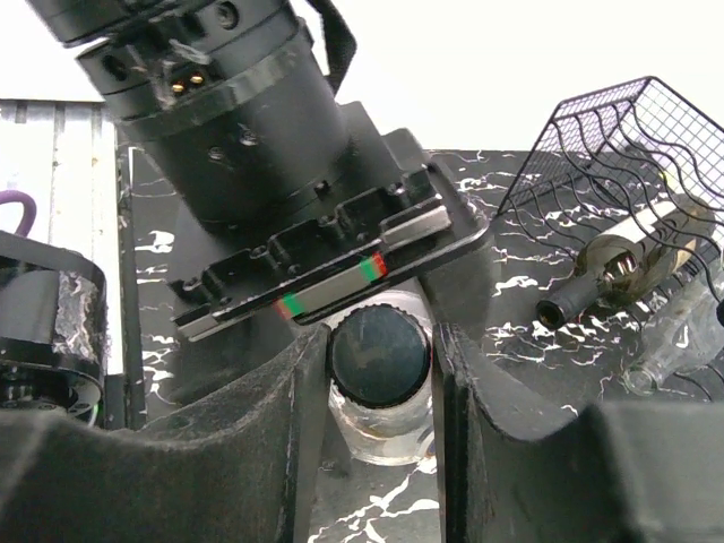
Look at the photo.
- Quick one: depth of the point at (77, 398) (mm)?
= 244
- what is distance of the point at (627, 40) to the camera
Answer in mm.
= 585
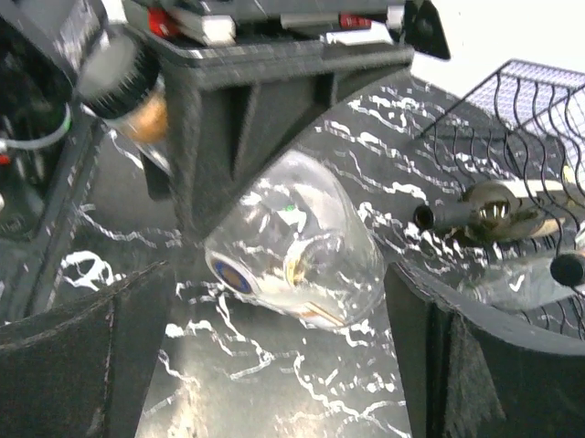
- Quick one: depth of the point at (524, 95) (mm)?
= 650
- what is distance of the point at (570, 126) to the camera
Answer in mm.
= 698
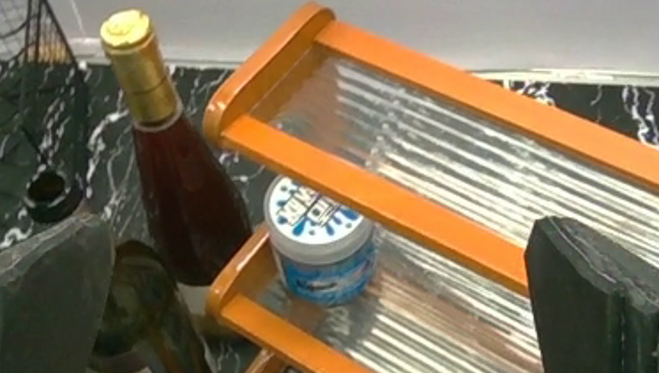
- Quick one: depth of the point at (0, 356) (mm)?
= 105
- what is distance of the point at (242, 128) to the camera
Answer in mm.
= 399
